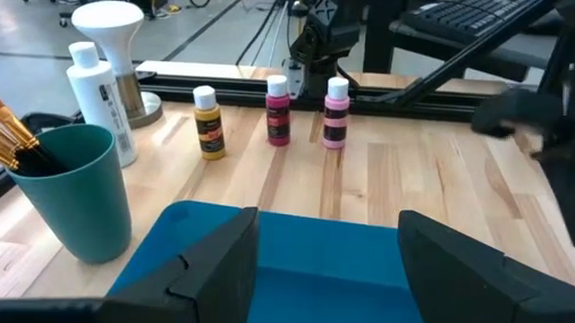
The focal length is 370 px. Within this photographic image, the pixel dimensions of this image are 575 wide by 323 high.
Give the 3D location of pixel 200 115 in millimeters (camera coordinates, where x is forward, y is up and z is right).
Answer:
(477, 60, -113)

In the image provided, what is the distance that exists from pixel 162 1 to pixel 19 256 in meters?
4.299

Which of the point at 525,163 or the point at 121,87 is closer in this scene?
the point at 525,163

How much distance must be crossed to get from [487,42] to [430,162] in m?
0.194

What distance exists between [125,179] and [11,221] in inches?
5.03

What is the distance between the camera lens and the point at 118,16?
51.2 cm

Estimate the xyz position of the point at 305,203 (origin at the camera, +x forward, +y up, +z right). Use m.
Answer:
(0.440, -0.050, 0.022)

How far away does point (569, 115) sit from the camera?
0.845ft

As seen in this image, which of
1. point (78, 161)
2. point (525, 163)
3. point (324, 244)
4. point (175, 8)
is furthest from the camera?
point (175, 8)

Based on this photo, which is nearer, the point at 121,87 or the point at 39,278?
the point at 39,278

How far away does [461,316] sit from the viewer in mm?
73

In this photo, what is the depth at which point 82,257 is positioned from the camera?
360 millimetres

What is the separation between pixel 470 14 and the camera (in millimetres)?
752

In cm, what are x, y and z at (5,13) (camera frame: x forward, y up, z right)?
(414.1, 166.7, -316.8)

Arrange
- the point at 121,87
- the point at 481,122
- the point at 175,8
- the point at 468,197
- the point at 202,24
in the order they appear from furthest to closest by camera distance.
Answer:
the point at 175,8, the point at 202,24, the point at 121,87, the point at 468,197, the point at 481,122

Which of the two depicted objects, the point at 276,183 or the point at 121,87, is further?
the point at 121,87

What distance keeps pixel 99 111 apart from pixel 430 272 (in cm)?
45.7

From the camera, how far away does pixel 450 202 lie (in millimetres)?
437

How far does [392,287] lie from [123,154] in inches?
14.73

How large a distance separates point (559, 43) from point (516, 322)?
60.1cm

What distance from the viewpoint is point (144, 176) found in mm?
488

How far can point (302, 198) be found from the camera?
448mm

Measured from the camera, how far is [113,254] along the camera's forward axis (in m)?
0.371
